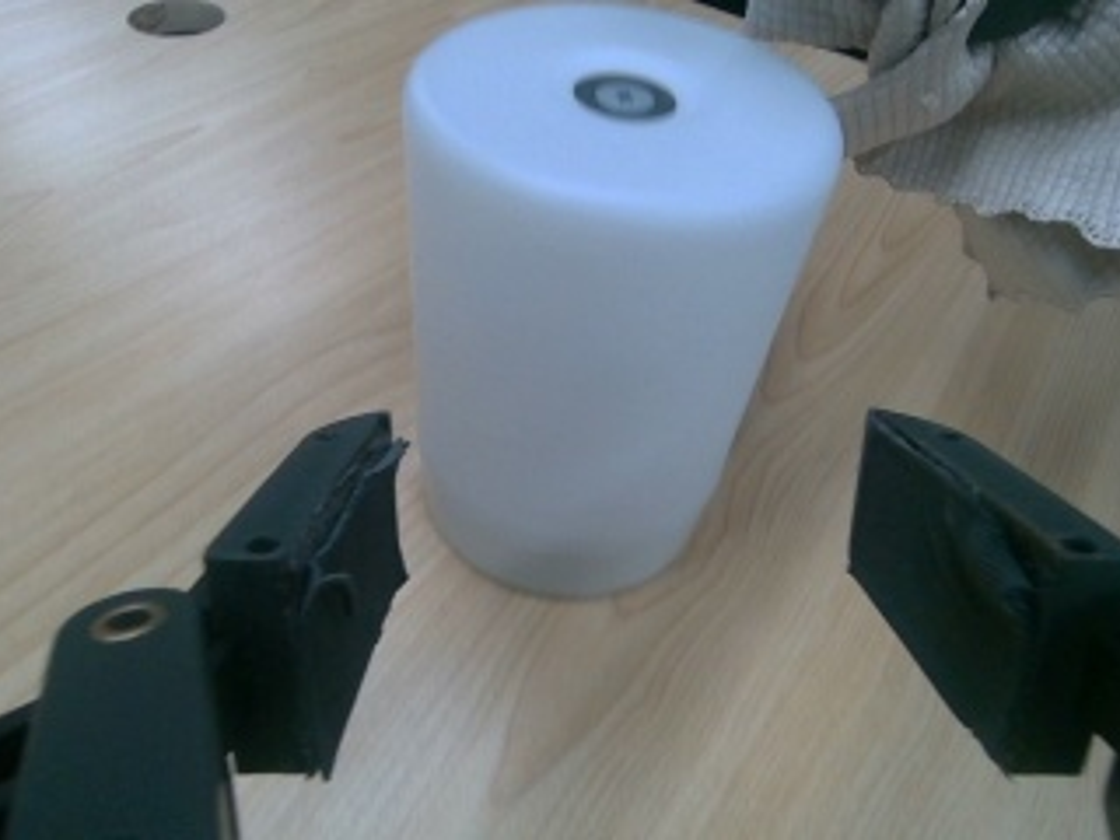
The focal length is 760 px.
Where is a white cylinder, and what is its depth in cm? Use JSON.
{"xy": [624, 138], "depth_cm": 13.1}
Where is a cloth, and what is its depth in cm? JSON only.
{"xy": [1062, 127], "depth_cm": 16.1}
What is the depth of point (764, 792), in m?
0.178
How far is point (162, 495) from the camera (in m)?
0.215
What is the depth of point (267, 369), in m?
0.250
